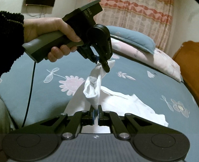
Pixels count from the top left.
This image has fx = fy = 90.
camera depth of the white garment at pixel (120, 103): 336 millimetres
camera depth of the surface at (173, 86): 624 millimetres
camera depth of the surface at (140, 11): 1787 millimetres
camera depth of the surface at (106, 87): 412 millimetres
camera depth of the surface at (51, 21): 123 millimetres
camera depth of the surface at (57, 60): 549 millimetres
depth reading for the surface at (20, 78): 326 millimetres
the surface at (20, 78) ↔ the white garment at pixel (120, 103) distance: 439 millimetres
